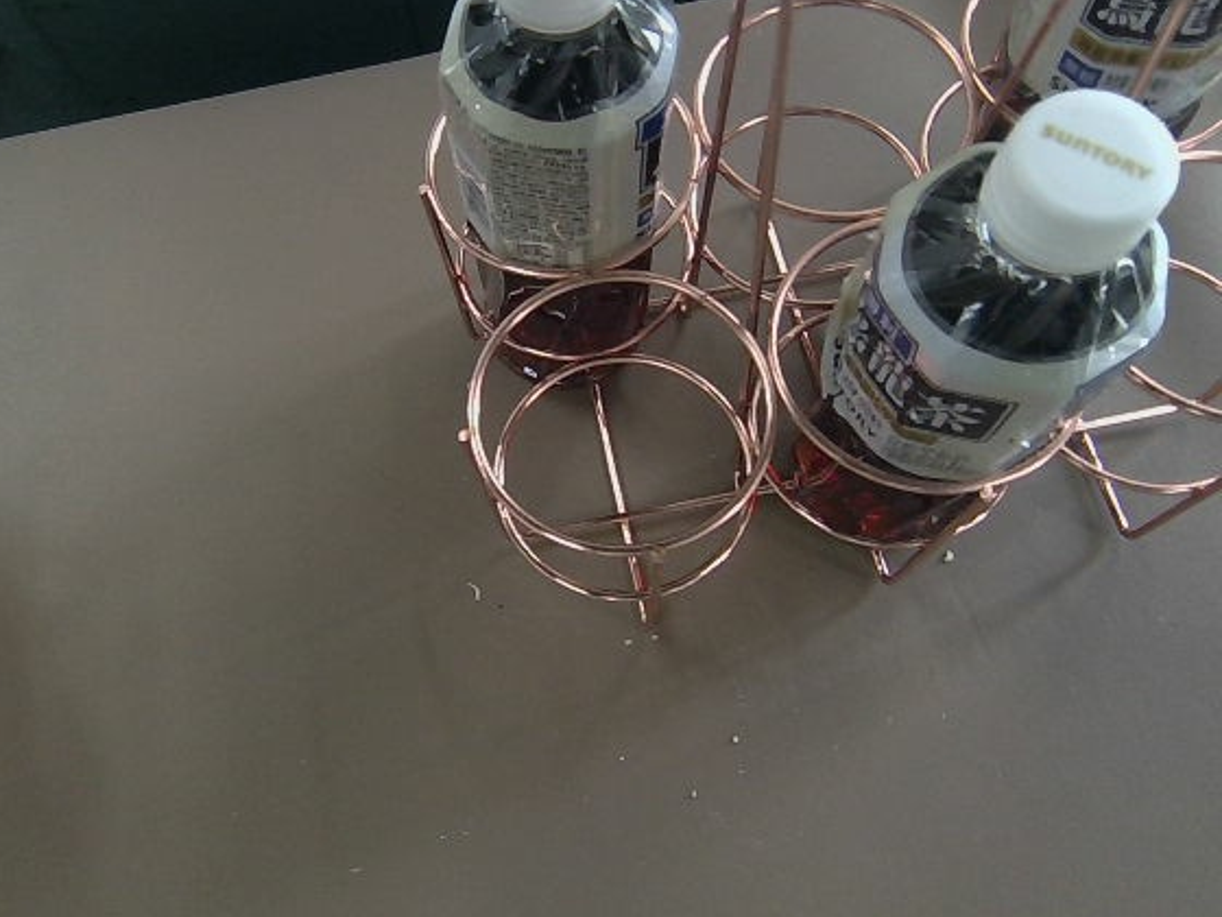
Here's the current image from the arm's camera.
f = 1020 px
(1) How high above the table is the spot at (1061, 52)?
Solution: 12.2cm.
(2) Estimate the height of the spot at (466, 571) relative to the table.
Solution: 0.0cm.
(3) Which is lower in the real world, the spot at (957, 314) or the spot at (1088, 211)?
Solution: The spot at (957, 314).
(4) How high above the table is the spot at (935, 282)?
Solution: 17.9cm.
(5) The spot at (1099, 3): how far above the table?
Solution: 14.5cm.
